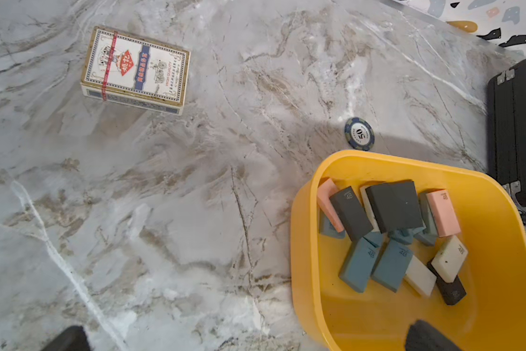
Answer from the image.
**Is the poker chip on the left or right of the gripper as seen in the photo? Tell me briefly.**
Going by the photo, right.

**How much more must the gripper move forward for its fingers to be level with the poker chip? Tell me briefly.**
11.2 inches forward.

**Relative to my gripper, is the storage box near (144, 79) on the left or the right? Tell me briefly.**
Left, judging by the image.

